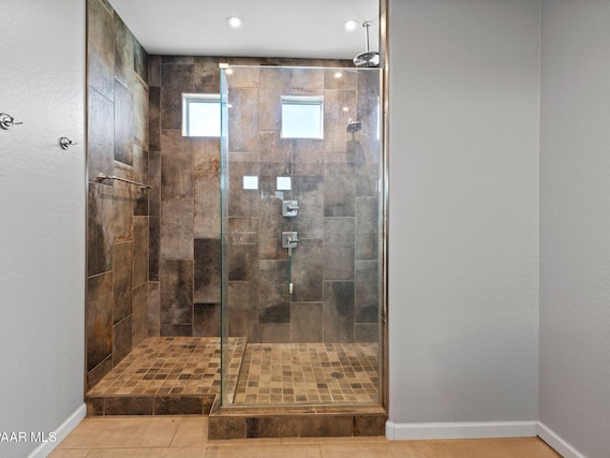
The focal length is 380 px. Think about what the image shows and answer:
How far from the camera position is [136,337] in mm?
3052

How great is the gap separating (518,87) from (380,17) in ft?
2.76

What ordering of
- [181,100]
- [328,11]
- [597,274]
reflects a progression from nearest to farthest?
[597,274] → [328,11] → [181,100]

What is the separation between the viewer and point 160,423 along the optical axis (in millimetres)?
2132

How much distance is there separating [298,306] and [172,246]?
1.66m

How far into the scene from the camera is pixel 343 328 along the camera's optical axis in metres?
2.18

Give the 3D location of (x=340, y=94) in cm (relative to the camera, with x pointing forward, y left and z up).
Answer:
(210, -19, 73)

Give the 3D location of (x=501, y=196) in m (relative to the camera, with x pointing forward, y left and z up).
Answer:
(2.09, -1.05, 0.17)

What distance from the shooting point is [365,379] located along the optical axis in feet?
7.15

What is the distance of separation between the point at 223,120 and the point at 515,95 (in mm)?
1582

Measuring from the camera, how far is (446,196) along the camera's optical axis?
2.07 metres

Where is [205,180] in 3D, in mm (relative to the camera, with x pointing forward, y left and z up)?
(3323, 877, 424)

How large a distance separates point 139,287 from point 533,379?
2.83 meters

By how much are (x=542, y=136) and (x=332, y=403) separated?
6.00 feet

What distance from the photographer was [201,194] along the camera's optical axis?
3.32m

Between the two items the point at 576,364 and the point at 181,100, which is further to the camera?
the point at 181,100

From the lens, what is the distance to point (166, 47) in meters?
3.14

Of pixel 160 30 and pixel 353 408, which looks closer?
pixel 353 408

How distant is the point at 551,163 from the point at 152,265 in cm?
298

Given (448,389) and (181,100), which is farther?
(181,100)

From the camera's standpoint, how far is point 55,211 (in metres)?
1.85

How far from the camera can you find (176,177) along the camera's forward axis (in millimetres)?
3310

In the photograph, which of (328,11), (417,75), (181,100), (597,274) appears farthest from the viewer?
(181,100)
